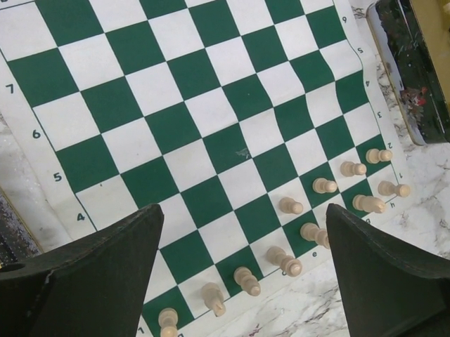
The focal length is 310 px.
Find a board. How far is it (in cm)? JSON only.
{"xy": [190, 104], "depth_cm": 27.1}
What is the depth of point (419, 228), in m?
0.361
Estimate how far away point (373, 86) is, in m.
0.333
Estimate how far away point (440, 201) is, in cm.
37.0
